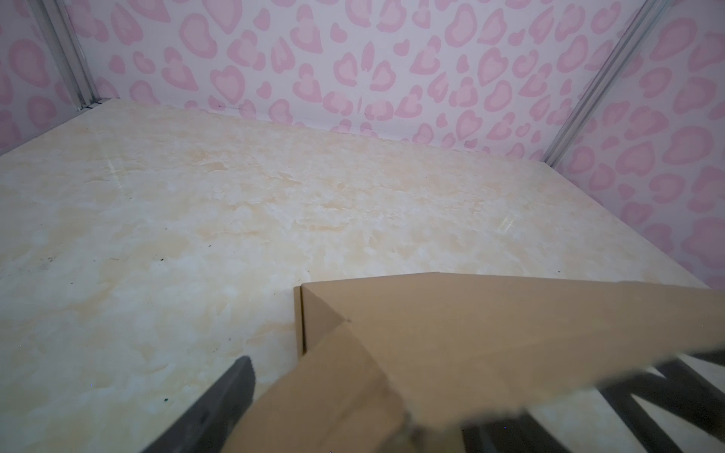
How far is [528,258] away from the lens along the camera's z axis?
40.0cm

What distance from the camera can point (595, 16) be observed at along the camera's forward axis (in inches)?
22.72

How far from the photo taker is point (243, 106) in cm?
60.8

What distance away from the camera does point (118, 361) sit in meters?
0.202

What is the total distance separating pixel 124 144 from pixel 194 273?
0.311 meters

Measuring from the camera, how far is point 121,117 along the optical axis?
48.5cm

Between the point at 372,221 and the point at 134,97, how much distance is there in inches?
24.22

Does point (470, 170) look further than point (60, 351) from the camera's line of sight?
Yes

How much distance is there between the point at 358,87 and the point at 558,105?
0.556 meters

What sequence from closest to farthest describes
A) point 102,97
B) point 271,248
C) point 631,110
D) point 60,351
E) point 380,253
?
point 60,351, point 271,248, point 380,253, point 102,97, point 631,110

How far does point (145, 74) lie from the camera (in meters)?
0.549

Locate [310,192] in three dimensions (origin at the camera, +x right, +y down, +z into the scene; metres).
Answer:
(-0.073, -0.052, 0.419)

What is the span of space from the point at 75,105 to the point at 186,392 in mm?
679

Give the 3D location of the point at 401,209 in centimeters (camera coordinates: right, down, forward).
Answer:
(8.1, -2.5, 43.2)

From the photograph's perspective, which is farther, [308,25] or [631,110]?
[631,110]

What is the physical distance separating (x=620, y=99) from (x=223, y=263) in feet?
3.078

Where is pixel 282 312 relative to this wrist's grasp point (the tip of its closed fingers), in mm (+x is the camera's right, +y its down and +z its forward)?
(-73, 32, 162)

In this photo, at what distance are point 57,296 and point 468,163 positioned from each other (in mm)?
720

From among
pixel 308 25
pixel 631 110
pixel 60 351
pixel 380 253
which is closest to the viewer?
pixel 60 351

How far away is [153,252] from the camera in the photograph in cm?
28.0

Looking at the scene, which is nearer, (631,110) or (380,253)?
(380,253)

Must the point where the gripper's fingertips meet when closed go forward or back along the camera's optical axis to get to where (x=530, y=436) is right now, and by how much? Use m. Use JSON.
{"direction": "back", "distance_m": 0.035}

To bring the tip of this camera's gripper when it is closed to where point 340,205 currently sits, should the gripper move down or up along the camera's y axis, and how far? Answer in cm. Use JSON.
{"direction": "up", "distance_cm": 8.0}

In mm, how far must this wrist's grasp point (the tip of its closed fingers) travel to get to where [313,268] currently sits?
216

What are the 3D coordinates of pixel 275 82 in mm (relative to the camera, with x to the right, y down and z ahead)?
(-182, -310, 587)

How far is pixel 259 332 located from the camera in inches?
9.41

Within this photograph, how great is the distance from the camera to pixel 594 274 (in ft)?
1.320
